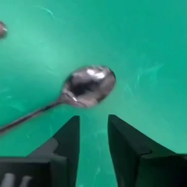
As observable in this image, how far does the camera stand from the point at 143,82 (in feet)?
0.65

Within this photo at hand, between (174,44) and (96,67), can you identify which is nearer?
(96,67)

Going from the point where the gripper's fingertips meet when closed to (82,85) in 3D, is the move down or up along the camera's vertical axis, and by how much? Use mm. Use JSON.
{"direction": "up", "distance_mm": 27}

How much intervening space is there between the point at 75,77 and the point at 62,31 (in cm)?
5.1

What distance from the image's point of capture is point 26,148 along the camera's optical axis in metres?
0.17

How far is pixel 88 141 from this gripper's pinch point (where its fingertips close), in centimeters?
8.1

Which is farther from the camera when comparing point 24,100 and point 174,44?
point 174,44

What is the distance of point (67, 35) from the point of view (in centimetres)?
17.6

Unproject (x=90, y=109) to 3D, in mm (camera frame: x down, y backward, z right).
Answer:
(18, -183, -4)

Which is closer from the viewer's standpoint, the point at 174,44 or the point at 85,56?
the point at 85,56

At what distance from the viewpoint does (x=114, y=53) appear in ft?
0.62

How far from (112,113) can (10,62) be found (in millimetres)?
121

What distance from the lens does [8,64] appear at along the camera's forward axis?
0.530ft

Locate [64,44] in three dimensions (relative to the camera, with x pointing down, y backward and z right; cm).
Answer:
(-5.1, -17.5, -3.1)

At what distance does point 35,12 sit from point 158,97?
0.16 m

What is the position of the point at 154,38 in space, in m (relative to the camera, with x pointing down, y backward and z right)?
(-0.064, -0.201, 0.069)

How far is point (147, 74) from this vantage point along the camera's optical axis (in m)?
0.20

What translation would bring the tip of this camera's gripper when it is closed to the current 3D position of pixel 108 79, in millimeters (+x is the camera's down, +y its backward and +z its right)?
(-34, -67, 16)

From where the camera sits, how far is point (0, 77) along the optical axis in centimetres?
16.0

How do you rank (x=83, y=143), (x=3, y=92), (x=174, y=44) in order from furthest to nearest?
(x=174, y=44)
(x=83, y=143)
(x=3, y=92)

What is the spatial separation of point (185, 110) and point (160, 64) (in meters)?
0.06

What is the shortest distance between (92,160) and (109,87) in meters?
0.08

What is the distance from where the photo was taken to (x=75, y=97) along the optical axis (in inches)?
6.88

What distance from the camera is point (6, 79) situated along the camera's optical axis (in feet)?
0.53

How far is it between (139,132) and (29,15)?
156mm

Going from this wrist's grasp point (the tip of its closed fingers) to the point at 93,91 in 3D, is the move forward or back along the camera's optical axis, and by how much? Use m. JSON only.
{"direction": "forward", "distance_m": 0.065}

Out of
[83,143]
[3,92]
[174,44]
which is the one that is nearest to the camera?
[3,92]
